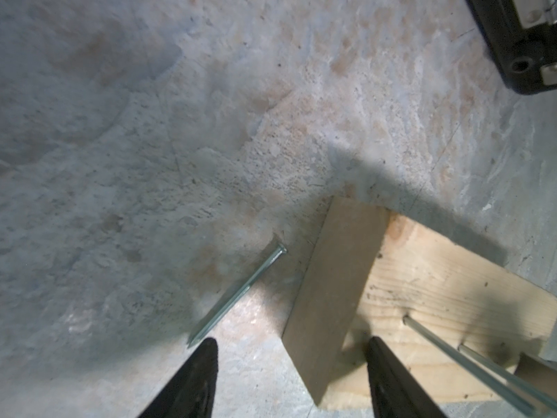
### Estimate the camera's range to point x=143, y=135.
8.8 centimetres.

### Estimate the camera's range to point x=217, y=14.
9.0 centimetres.

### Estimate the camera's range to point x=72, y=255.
8.6 centimetres.

